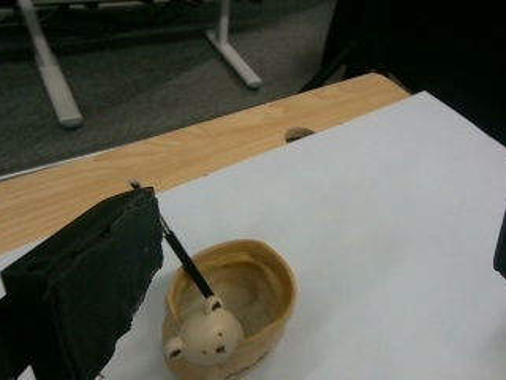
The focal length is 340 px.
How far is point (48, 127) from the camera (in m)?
1.17
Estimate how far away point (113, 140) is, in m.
1.19
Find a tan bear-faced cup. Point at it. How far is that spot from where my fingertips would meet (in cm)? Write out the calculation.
Where the fingertips would meet: at (324, 213), depth ≈ 11.4 cm
Tan bear-faced cup: at (222, 328), depth ≈ 16.6 cm
Ahead = object depth - fingertip depth = 16.6 - 11.4 = 5.2 cm
Right of the fingertips ≈ -4.5 cm
Down from the fingertips ≈ 5.9 cm
Straight-line distance = √(ahead² + right² + down²) = √(5.2² + (-4.5)² + 5.9²) = 9.1 cm
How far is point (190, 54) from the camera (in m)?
1.62
